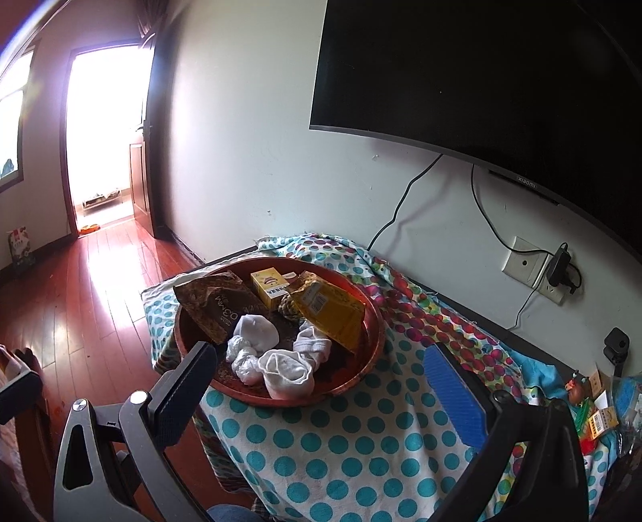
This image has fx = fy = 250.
**closer one? the spot at (265, 206) / the spot at (361, 98)**
The spot at (361, 98)

**What is the depth value of the spot at (445, 359)?**
Approximately 8.8 cm

**Is distance camera to the spot at (358, 469) smaller than 9 cm?**
No

**For the spot at (447, 361) and the spot at (277, 304), which is farther from the camera?**
The spot at (277, 304)

**What's the distance to the spot at (209, 217) from the camera position?**
Approximately 122.6 cm

